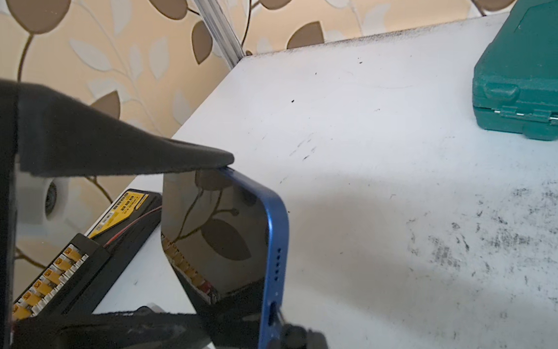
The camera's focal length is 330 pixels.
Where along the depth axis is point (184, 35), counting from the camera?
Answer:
about 27 in
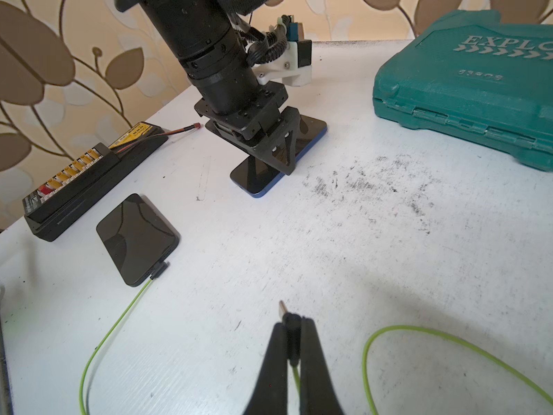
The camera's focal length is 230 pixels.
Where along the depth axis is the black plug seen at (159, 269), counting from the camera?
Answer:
about 11 in
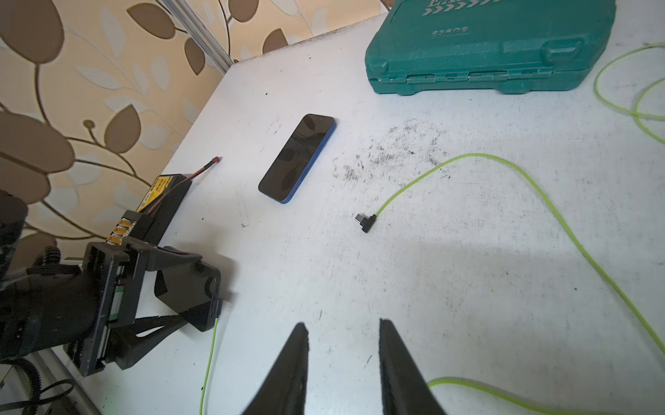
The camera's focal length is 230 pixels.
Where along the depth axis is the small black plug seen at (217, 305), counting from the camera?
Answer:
about 11 in
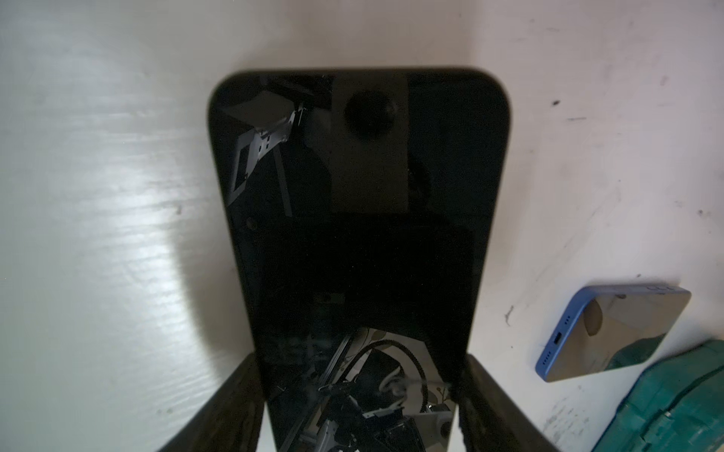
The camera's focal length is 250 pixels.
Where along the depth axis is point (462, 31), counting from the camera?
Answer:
about 3 in
